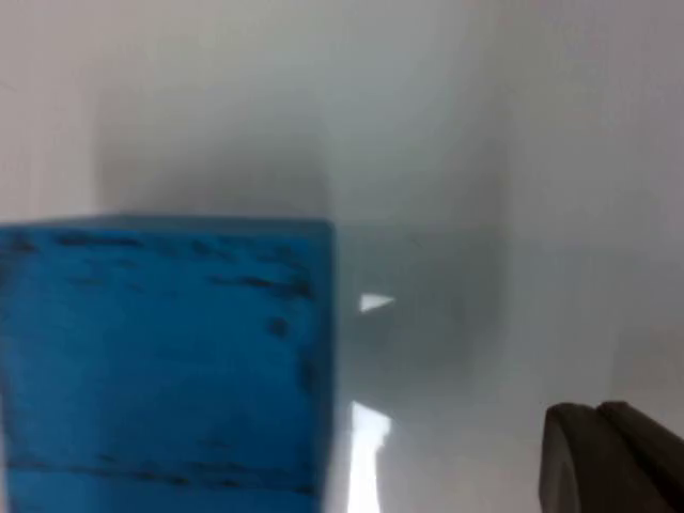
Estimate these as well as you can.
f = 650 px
Please report the distance between the lens and the spot at column 361, row 159. Measure in meters. No need to be exact. Reply in plain English.
The spot at column 361, row 159 appears at a camera distance of 0.14 m.
How far from the camera would you say the spot at column 140, row 24 is in meters? No need to be exact. Reply in plain English.
The camera sees the spot at column 140, row 24 at a depth of 0.14 m.
Does the spot at column 360, row 201 fall at a range of less than 0.3 m from the camera? (yes/no)
Yes.
Estimate depth: the spot at column 519, row 173. Measure in meters. No need to be exact. Reply in plain English.
The photo places the spot at column 519, row 173 at a depth of 0.14 m.
